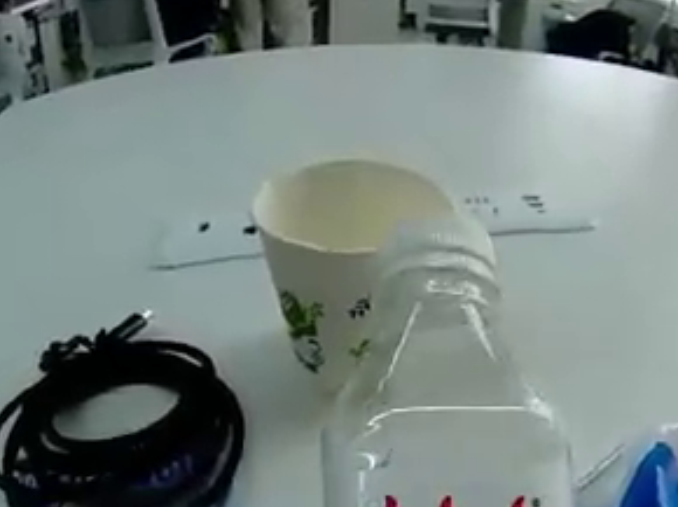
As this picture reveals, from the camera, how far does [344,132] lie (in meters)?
0.451

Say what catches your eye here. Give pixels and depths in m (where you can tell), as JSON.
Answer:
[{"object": "black cable coil", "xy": [113, 445]}, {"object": "white power strip", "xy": [206, 244], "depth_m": 0.306}, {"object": "clear water bottle", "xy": [440, 445]}]

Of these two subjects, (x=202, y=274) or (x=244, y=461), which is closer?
(x=244, y=461)

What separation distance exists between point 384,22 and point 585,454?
2.954m

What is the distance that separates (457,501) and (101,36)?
96.58 inches

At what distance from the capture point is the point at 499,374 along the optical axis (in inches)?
3.44

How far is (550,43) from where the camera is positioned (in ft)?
7.486

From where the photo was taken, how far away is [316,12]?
267.3 cm

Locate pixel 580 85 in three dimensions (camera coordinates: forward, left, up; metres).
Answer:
(0.653, -0.345, 0.268)

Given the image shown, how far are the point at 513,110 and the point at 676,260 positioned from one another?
0.929ft

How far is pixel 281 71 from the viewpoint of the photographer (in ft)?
2.133

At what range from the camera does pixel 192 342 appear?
0.778 ft

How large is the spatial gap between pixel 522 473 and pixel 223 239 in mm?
261

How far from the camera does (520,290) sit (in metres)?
0.259

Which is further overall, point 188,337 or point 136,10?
point 136,10

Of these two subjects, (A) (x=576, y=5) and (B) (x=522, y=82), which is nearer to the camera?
(B) (x=522, y=82)

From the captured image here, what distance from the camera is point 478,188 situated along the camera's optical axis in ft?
1.171

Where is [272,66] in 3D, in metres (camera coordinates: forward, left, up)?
(0.676, 0.104, 0.269)
